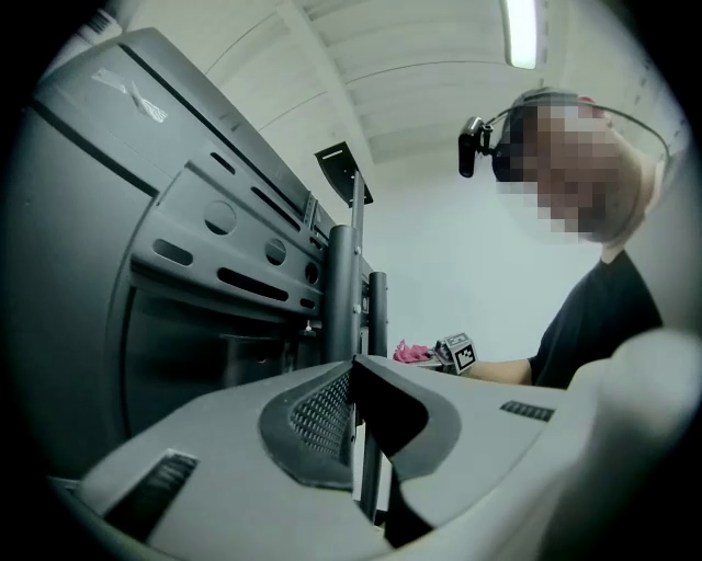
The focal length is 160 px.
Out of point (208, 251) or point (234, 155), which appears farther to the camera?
point (234, 155)

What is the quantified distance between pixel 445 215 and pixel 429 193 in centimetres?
22.8

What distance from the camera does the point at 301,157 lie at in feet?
4.616

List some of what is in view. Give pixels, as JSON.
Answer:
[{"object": "panel", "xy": [144, 286]}]

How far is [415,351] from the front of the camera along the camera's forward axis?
40.1cm

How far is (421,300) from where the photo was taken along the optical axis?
0.914 metres

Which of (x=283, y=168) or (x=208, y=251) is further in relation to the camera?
(x=283, y=168)

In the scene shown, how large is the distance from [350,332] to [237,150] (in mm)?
338

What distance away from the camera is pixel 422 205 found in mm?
1067

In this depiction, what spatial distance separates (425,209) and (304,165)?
130.2 cm

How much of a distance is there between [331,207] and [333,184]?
0.919 meters

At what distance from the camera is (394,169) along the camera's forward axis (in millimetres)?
1252

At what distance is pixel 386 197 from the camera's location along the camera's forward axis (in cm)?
120.5

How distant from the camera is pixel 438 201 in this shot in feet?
3.373

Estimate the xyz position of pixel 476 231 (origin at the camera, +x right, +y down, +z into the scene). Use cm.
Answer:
(78.2, -30.1, 87.6)

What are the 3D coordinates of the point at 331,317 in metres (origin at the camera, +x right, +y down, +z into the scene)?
(-0.027, 0.051, 0.218)

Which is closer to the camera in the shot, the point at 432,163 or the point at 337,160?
the point at 337,160

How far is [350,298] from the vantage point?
23.2 centimetres
